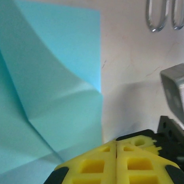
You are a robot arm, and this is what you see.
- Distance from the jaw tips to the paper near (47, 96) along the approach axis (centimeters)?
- Around 1.7 cm
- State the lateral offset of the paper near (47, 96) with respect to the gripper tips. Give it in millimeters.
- 44 mm to the left
